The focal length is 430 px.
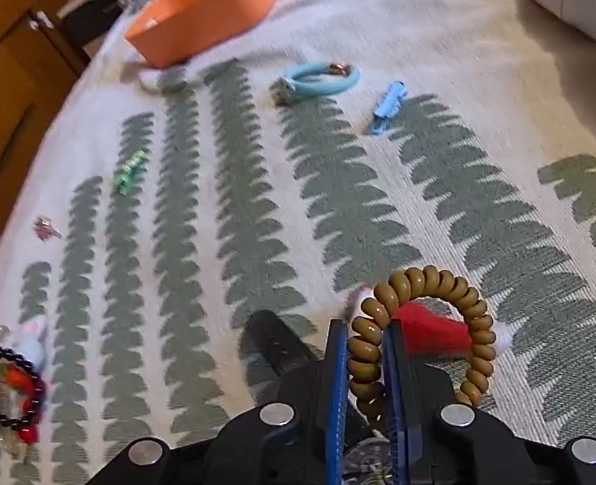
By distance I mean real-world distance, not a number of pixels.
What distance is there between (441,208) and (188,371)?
0.171 metres

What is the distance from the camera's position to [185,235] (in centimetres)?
29.9

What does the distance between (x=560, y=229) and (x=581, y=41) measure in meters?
0.182

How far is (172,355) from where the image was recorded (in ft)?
0.833

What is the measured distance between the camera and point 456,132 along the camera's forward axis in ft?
0.797

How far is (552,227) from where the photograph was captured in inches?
7.33

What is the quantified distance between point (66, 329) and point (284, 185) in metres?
0.222

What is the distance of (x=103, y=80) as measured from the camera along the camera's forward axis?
56.1 centimetres

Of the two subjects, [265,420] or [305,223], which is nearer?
[265,420]

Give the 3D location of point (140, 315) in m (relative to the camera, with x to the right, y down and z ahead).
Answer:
(-0.113, 0.051, 0.287)

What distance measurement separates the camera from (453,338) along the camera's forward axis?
0.545 ft

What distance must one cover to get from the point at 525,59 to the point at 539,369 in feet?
0.739

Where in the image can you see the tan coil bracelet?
[425,328]

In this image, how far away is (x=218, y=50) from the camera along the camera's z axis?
454 mm

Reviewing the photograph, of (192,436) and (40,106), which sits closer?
(192,436)

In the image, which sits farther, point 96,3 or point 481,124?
point 96,3

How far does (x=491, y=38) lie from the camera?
0.284m

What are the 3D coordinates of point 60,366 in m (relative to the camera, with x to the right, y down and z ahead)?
(-0.195, 0.099, 0.297)
